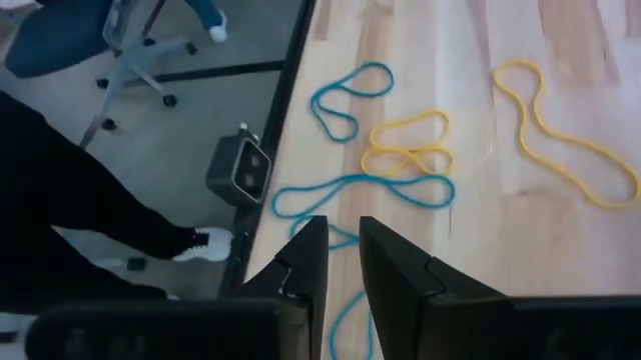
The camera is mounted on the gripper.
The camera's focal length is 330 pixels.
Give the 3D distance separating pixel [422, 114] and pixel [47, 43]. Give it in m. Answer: Around 1.79m
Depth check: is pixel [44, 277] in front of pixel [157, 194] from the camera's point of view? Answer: Yep
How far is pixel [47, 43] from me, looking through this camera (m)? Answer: Around 1.41m
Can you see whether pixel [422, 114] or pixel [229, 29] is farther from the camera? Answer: Pixel [229, 29]
